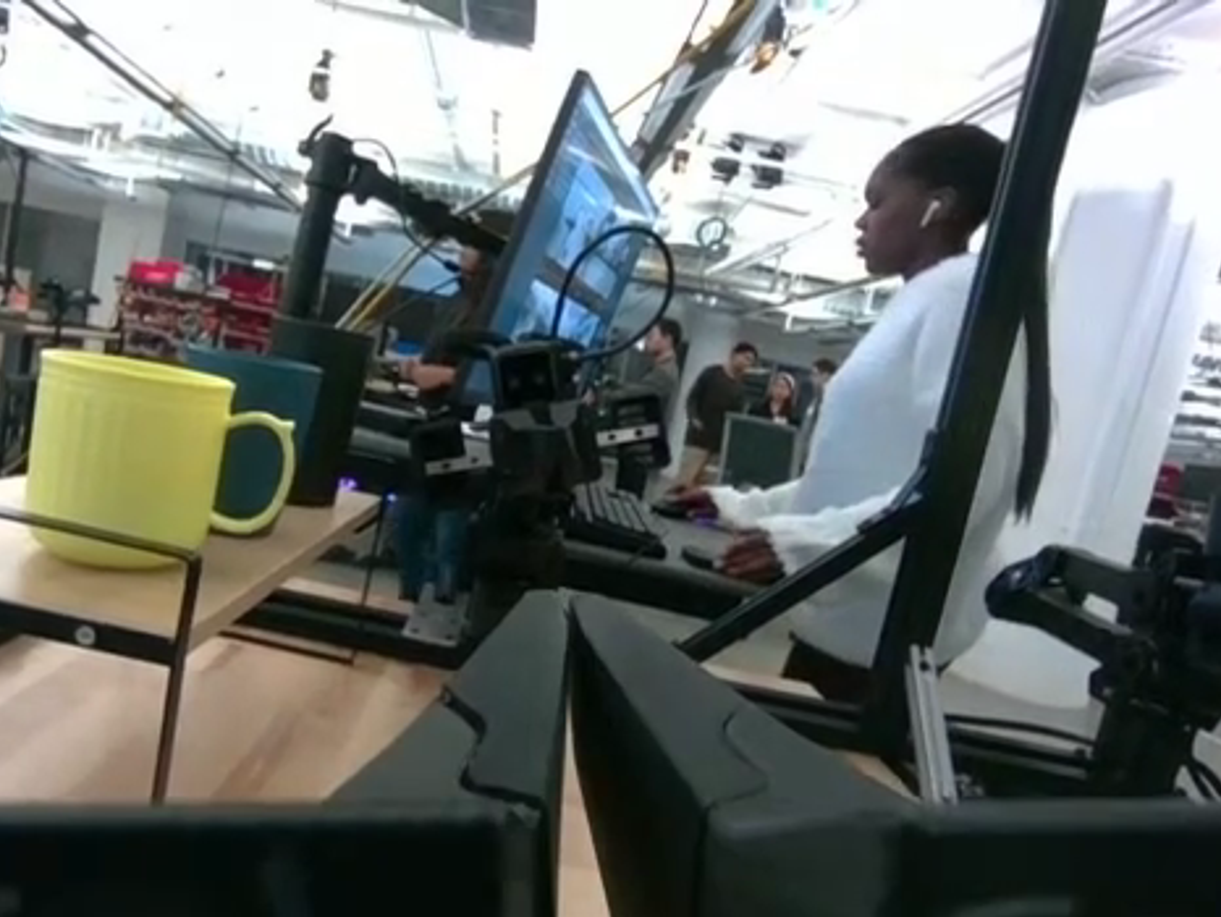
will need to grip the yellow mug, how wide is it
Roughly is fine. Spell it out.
eight centimetres
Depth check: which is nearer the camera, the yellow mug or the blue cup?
the yellow mug
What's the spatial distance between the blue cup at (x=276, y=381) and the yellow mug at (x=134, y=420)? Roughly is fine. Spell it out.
sixteen centimetres
